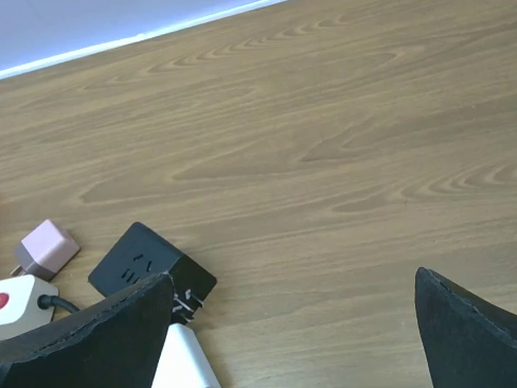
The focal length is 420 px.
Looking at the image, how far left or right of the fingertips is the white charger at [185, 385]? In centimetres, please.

Around 7.7 centimetres to the left.

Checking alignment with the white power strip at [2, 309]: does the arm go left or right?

Left.

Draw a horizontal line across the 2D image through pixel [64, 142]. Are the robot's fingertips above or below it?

In the 2D image, the robot's fingertips are below pixel [64, 142].

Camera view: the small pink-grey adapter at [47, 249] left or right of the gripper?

Left!

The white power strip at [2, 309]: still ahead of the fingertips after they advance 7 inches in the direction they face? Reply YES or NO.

NO.

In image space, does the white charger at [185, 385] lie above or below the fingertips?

The white charger at [185, 385] appears below the fingertips in the picture.

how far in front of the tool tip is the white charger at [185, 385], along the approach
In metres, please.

Estimated 0.019 metres.

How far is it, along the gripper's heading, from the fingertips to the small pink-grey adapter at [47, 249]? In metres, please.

0.148 metres.

